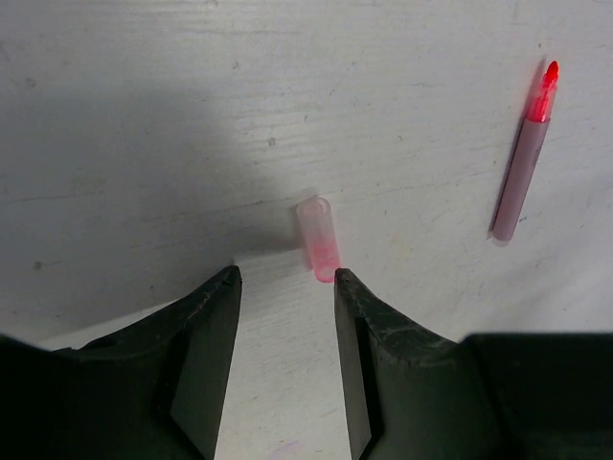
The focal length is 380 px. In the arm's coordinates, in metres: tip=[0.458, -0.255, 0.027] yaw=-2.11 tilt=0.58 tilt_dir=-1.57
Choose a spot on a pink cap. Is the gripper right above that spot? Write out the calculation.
Pink cap: at (313, 211)
Spot straight below the gripper: (273, 260)
Error right in the picture ≈ 0.018 m
Error up in the picture ≈ 0.018 m
Picture right, in the arm's axes = (cos(yaw), sin(yaw)) = (cos(-2.11), sin(-2.11)) = (-0.513, -0.858)
Picture up, in the arm's axes = (-sin(yaw), cos(yaw)) = (0.858, -0.513)
Move = error right * picture right + error up * picture up = 0.018 * (-0.513, -0.858) + 0.018 * (0.858, -0.513) = (0.006, -0.025) m
Goal = tip + move = (0.458, -0.255) + (0.006, -0.025) = (0.464, -0.280) m
Length of the move = sqrt(0.006^2 + (-0.025)^2) = 0.026 m
Lined up (within 0.02 m)? 0.026 >= 0.02, so no
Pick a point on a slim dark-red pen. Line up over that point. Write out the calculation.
Slim dark-red pen: at (534, 125)
Spot straight below the gripper: (273, 260)
Error right in the picture ≈ 0.138 m
Error up in the picture ≈ 0.038 m
Picture right, in the arm's axes = (cos(yaw), sin(yaw)) = (cos(-2.11), sin(-2.11)) = (-0.513, -0.858)
Picture up, in the arm's axes = (-sin(yaw), cos(yaw)) = (0.858, -0.513)
Move = error right * picture right + error up * picture up = 0.138 * (-0.513, -0.858) + 0.038 * (0.858, -0.513) = (-0.038, -0.138) m
Goal = tip + move = (0.458, -0.255) + (-0.038, -0.138) = (0.420, -0.393) m
Length of the move = sqrt((-0.038)^2 + (-0.138)^2) = 0.143 m
Lined up before the move (within 0.02 m)? 0.143 >= 0.02, so no
